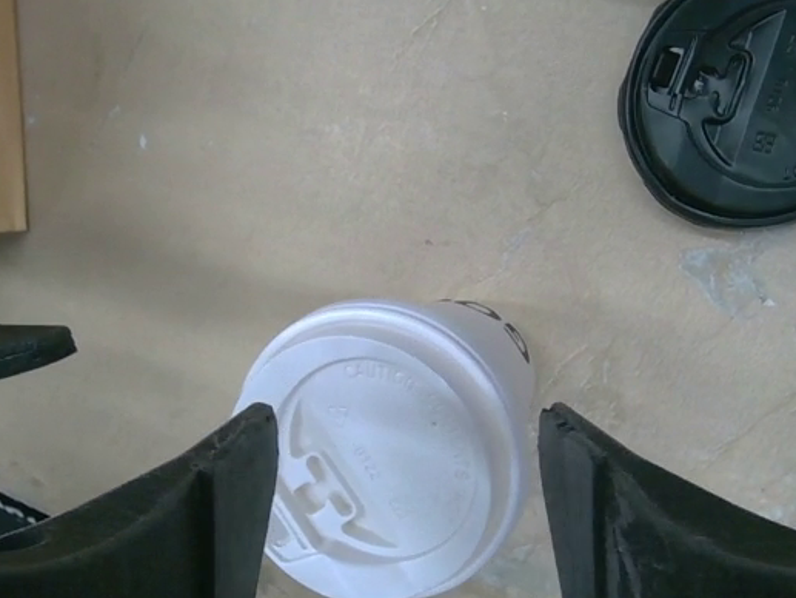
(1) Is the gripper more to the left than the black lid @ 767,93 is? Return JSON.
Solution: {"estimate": true}
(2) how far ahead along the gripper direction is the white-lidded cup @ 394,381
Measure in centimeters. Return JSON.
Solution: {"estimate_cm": 2.2}
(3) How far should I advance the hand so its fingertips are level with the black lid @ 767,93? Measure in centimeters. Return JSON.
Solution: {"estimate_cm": 12.0}
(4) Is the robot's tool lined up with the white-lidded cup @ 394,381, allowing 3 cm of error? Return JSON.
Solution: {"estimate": true}
